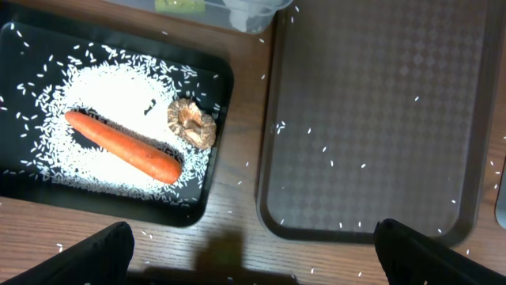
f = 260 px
Input: Set the gripper width for the orange carrot: how wide is it?
Output: 2.4 cm
Input: How far is the orange carrot seen at x=148, y=158 from the black tray seen at x=51, y=32?
[1] 38.8 cm
[2] 17.8 cm
[3] 26.3 cm
Output: [2]
Input: Looking at this picture, how long is the orange carrot?
[1] 44.6 cm
[2] 14.1 cm
[3] 25.0 cm
Output: [2]
